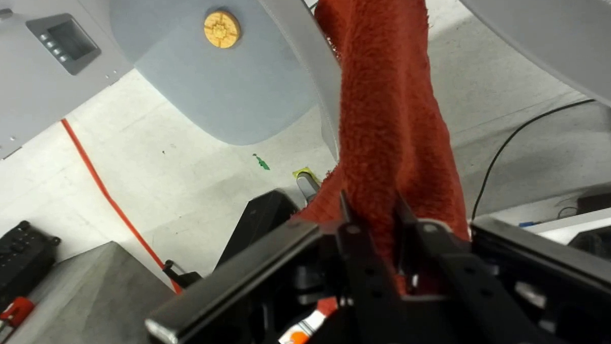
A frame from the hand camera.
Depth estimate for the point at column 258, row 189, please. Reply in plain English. Looks like 1.67 m.
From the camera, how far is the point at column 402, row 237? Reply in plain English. Somewhere near 0.13 m.
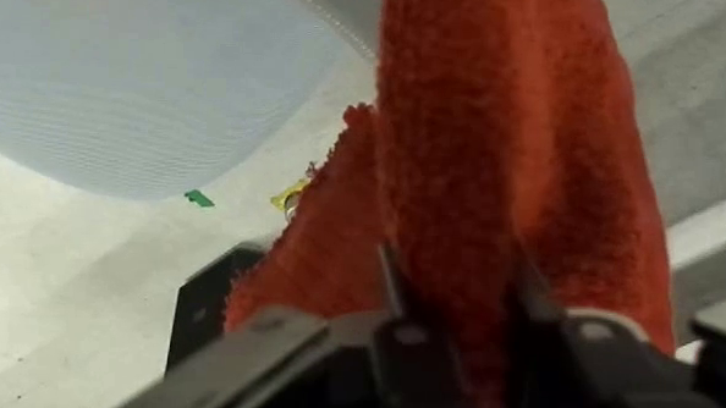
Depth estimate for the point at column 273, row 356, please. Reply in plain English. Looks like 0.12 m.
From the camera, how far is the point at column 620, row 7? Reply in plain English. Somewhere near 1.27 m.
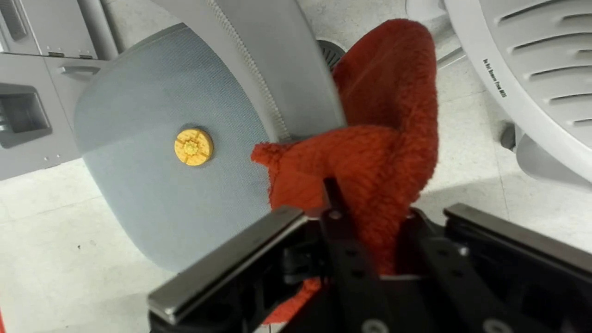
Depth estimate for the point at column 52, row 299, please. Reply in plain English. Looks like 1.44 m.
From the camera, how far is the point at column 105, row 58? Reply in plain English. Somewhere near 1.02 m.
